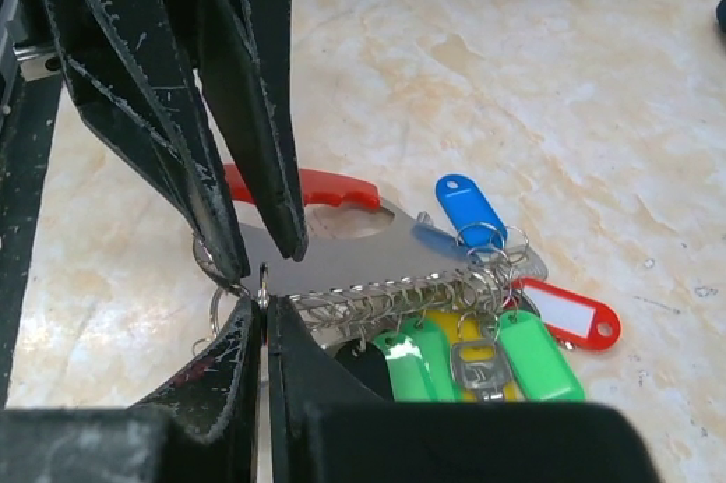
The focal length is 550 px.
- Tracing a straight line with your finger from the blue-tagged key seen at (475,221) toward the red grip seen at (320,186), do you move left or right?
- left
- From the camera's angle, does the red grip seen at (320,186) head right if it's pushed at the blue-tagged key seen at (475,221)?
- yes
